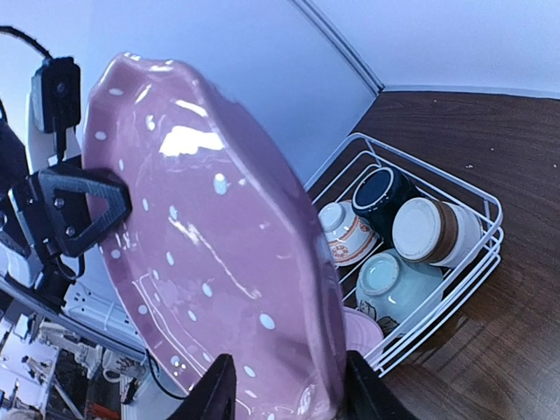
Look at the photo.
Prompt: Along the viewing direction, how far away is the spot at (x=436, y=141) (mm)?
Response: 483 mm

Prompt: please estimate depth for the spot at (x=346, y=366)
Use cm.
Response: 8.3 cm

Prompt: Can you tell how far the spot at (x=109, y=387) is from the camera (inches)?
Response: 119.9 in

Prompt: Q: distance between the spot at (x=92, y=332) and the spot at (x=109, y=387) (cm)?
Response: 371.7 cm

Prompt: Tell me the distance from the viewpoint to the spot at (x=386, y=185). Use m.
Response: 0.349 m

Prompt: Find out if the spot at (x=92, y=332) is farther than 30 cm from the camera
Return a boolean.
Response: true

